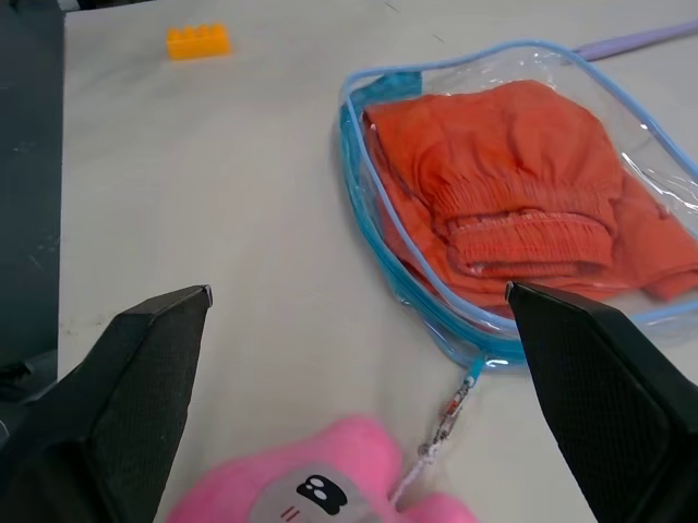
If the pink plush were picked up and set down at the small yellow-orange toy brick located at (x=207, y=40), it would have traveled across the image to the left.
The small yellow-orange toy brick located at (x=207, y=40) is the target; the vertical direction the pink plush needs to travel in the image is up.
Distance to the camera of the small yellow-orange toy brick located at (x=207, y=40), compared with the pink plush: farther.
